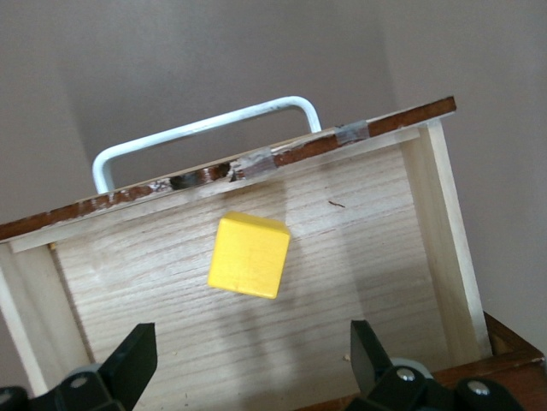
Prompt: Which half of the photo could be discarded by mistake without losing the white loop handle seen at (x=101, y=164), right or left?
Response: right

Prompt: Which half of the picture would contain the part of the box seen at (x=363, y=194), right or left, after a flip that keeps the top and bottom edges where they are?
Response: left

Prompt: Sweeping a ruler's edge bottom-to-top across the picture, which object does it meet first, the yellow block seen at (x=251, y=244) or the white loop handle seen at (x=101, y=164)?
Response: the yellow block

Prompt: If the yellow block seen at (x=251, y=244) drifted to the right in the image and the white loop handle seen at (x=101, y=164) didn't move, would the two get closer horizontally?
Response: no

Prompt: Which half of the picture (right or left) would you mask so that the part of the box seen at (x=363, y=194) disappears?
Response: right

